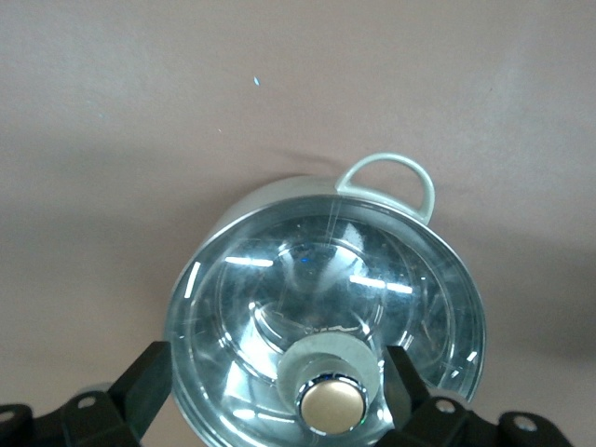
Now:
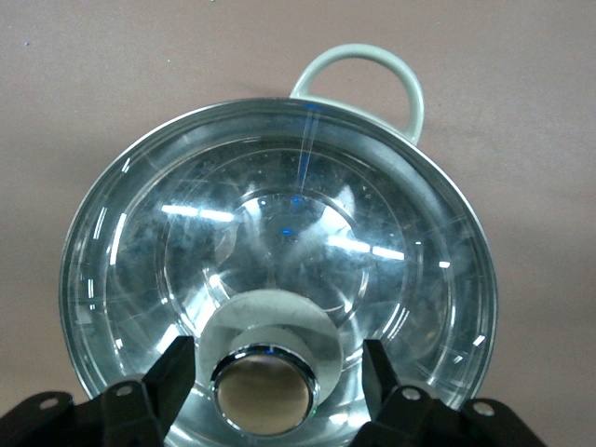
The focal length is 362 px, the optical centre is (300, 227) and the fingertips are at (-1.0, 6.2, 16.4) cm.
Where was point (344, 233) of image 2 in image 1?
[363, 273]
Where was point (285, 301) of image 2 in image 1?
[341, 340]
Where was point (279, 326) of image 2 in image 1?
[337, 357]
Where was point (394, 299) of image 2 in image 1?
[405, 321]
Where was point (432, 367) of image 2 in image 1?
[437, 379]
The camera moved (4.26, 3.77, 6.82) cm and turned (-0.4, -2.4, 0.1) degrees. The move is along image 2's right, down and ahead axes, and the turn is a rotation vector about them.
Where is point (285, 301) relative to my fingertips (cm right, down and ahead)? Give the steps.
Match in image 1: (341, 340)
Lens distortion: small
With the camera's turn undone = (341, 340) rotated by (0.4, 2.4, -0.1) degrees = (357, 338)
Shift in x = 357 − 285 = 72 px
Pixels from centre = 357 − 300 = 57 px
Depth = (focal length × move right − pixels from centre × move ahead) ÷ shift = (362 × 4.26 − 57 × 6.82) ÷ 72 = (1542.12 − 388.74) ÷ 72 = 1153.38 ÷ 72 = 16.0 cm
Right of the camera = (x − centre x) × depth ÷ focal length = (285 − 300) × 16.0 ÷ 362 = -0.7 cm
Down from the camera = (y − centre y) × depth ÷ focal length = (301 − 227) × 16.0 ÷ 362 = 3.3 cm
Offset = (right, down, depth) − fingertips = (-0.7, 3.3, 16.0) − (-1.0, 6.2, 16.4) = (0.3, -2.9, -0.4) cm
Is that point where the fingertips would close? no
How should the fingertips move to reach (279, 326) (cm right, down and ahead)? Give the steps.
Match in image 1: (337, 357)
Lens distortion: small
With the camera's turn undone = (337, 357) rotated by (0.4, 2.4, -0.1) degrees = (353, 355)
Shift in x = 353 − 279 = 74 px
Pixels from centre = 353 − 300 = 53 px
Depth = (focal length × move right − pixels from centre × move ahead) ÷ shift = (362 × 4.26 − 53 × 6.82) ÷ 74 = (1542.12 − 361.46) ÷ 74 = 1180.66 ÷ 74 = 16.0 cm
Right of the camera = (x − centre x) × depth ÷ focal length = (279 − 300) × 16.0 ÷ 362 = -0.9 cm
Down from the camera = (y − centre y) × depth ÷ focal length = (326 − 227) × 16.0 ÷ 362 = 4.4 cm
Offset = (right, down, depth) − fingertips = (-0.9, 4.4, 16.0) − (-1.0, 6.2, 16.4) = (0.1, -1.8, -0.4) cm
Is that point where the fingertips would close? no
